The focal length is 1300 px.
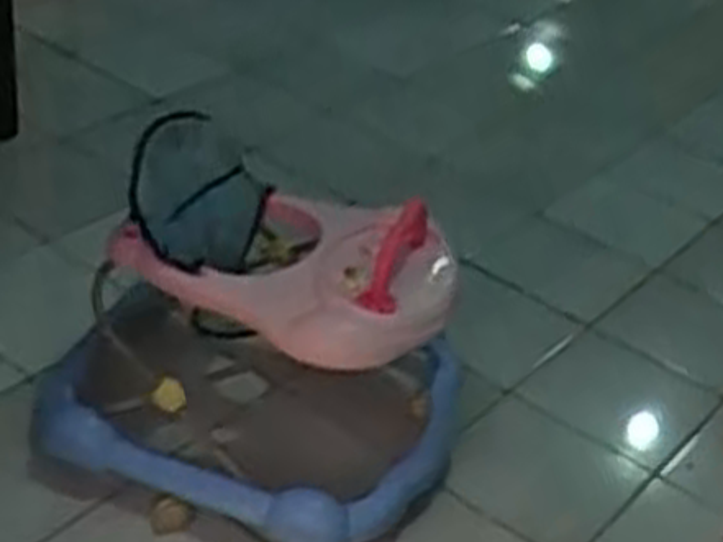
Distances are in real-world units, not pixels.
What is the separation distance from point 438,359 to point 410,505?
31.7cm

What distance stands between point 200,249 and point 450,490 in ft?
1.783

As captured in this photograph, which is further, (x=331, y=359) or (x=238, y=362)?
(x=238, y=362)

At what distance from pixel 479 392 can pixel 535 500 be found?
0.215m

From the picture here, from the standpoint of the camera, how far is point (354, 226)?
1.915m

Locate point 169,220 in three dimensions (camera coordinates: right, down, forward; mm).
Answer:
(-284, -75, 1912)

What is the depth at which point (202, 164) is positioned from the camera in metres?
1.895

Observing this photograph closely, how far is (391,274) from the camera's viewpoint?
180.3 centimetres

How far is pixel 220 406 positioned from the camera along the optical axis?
2.068 m

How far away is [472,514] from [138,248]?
65.3 centimetres

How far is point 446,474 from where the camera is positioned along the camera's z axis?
206.4 cm

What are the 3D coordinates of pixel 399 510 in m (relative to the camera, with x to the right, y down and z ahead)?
(0.057, 0.361, 1.953)

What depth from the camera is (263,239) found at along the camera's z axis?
2141 millimetres

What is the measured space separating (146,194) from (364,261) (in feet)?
1.090

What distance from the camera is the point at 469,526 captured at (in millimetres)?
1975

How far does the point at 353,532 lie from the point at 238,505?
0.583ft

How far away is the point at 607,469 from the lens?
2.148 meters

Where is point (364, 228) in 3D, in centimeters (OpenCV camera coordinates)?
(0.5, -6.4, 194.4)

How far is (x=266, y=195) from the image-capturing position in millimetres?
2006

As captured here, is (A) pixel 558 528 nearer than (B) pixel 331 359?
No
